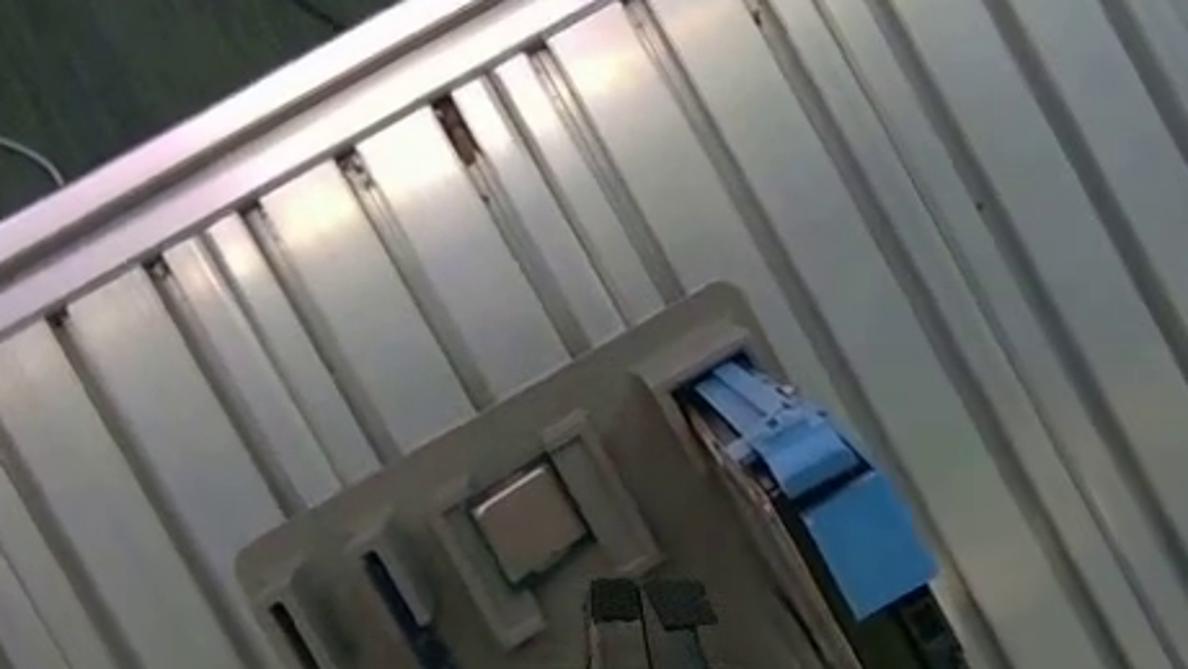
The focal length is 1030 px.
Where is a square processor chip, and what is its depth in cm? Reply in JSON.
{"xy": [522, 520], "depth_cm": 35.9}
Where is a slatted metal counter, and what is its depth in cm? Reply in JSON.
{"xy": [995, 117], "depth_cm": 38.5}
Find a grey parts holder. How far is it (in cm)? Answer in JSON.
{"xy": [582, 437], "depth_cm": 35.9}
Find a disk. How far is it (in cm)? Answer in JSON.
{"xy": [819, 492], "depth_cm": 22.3}
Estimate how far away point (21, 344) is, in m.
0.370
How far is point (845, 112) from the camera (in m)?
0.383
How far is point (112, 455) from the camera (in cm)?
37.1
